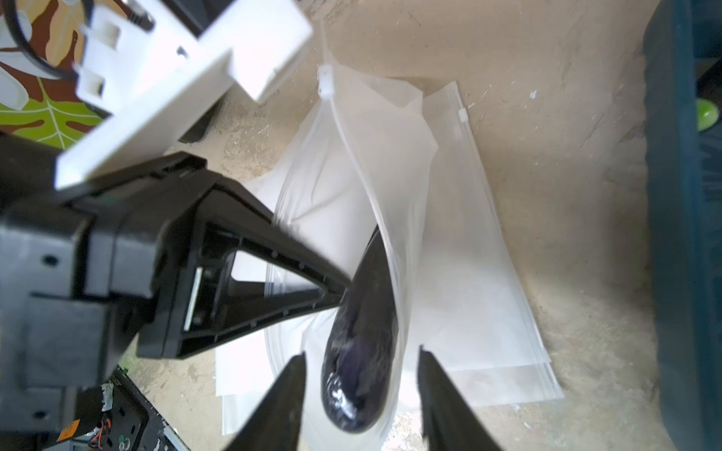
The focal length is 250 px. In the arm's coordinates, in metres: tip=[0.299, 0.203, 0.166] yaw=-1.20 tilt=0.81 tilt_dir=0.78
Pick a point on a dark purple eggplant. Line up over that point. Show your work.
Dark purple eggplant: pixel (352, 389)
Going straight down, the gripper lands at: (375, 359)
Error right in the picture ≈ -0.008 m
Error up in the picture ≈ -0.011 m
Picture right, in the arm's axes = (cos(yaw), sin(yaw)) = (cos(-1.20), sin(-1.20)) = (0.362, -0.932)
Picture up, in the arm's axes = (-sin(yaw), cos(yaw)) = (0.932, 0.362)
Move = error right · picture right + error up · picture up = -0.008 · (0.362, -0.932) + (-0.011) · (0.932, 0.362) = (-0.013, 0.003) m
Target = tip + move = (0.299, 0.203) + (-0.013, 0.003) = (0.286, 0.206) m
Length of the move = √((-0.013)² + 0.003²) = 0.013 m
Lined up already (within 0.02 m)? 0.013 < 0.02, so yes
